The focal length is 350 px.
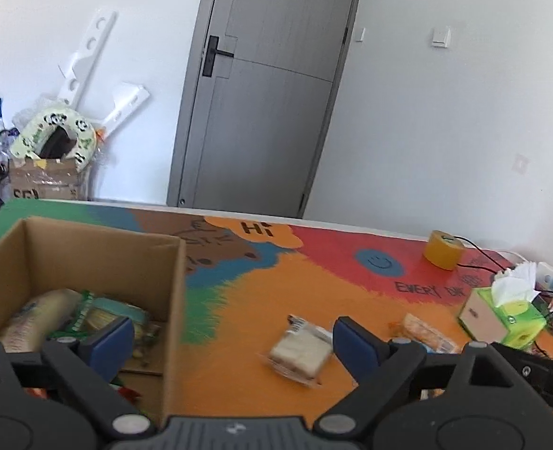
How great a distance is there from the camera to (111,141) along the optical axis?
172.2 cm

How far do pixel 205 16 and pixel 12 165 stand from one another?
48.25 inches

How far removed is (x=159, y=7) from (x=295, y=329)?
177.5 cm

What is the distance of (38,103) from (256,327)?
1550 millimetres

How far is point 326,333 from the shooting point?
0.338 metres

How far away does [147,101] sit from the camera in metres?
1.689

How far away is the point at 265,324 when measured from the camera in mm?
375

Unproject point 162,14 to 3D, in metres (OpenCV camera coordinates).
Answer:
(-0.548, -1.086, 1.502)

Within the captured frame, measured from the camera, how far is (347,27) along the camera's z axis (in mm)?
1792

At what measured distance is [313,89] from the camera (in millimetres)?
1918

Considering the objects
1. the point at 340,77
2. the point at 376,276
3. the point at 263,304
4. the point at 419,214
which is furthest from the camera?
the point at 340,77

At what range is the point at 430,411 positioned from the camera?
6.1 cm

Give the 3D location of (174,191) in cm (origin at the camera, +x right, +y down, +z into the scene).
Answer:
(-58.1, -19.5, 196.2)

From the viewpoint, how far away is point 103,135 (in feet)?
5.003

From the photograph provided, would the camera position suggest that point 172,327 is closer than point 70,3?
Yes

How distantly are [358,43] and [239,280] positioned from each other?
5.733ft

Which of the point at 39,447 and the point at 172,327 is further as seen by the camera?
the point at 172,327
